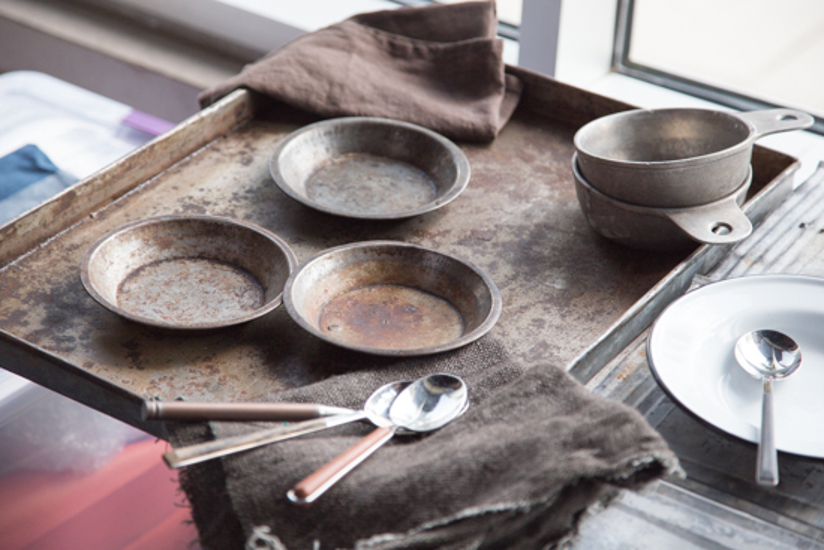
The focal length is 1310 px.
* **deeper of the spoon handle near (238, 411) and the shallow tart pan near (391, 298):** The shallow tart pan.
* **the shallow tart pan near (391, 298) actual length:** 14.1cm.
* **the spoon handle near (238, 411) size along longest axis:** 11.5cm.
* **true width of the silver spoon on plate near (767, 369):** 3.3cm.
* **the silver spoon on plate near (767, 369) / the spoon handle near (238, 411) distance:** 30.7cm.
